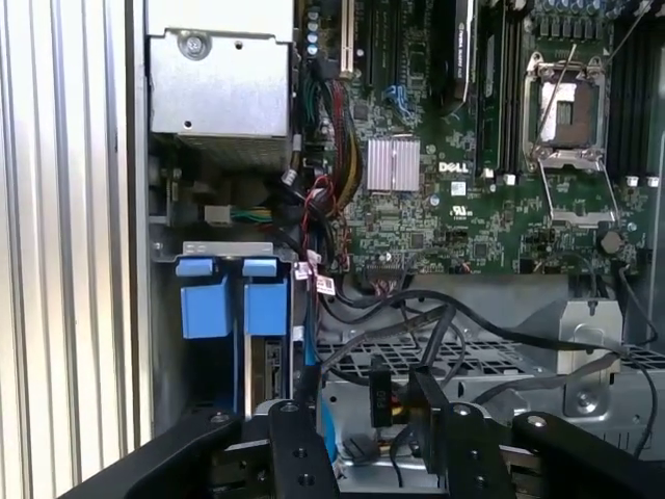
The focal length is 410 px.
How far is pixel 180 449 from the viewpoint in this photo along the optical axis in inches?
3.75

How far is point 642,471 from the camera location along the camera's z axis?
0.087 metres

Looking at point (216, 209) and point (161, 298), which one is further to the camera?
point (216, 209)

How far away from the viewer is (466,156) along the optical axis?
35.0 cm

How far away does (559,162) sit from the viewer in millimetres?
352

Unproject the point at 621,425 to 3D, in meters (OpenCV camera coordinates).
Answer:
(0.212, 0.125, 0.297)

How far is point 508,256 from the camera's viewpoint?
1.199ft

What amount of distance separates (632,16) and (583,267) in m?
0.220

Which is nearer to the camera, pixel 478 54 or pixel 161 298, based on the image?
pixel 161 298

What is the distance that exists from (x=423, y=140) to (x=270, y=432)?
297 mm

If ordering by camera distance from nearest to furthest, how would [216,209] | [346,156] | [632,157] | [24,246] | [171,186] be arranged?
[171,186] → [216,209] → [346,156] → [24,246] → [632,157]

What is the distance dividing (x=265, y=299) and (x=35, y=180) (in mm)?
256

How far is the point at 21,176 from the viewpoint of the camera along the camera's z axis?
0.329 meters

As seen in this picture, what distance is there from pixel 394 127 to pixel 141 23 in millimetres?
210

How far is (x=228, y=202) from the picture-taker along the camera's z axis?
0.316m

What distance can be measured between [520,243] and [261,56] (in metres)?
0.279

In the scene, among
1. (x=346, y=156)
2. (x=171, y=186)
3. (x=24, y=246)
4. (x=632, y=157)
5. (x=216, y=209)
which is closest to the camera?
(x=171, y=186)

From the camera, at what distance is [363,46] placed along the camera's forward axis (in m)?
0.331

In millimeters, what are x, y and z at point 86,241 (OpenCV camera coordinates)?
(-204, -11, 340)

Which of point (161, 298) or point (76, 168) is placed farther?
point (76, 168)

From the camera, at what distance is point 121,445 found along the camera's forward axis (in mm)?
353

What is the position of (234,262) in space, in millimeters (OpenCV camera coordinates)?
(-51, 4, 214)

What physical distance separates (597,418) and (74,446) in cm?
41.8
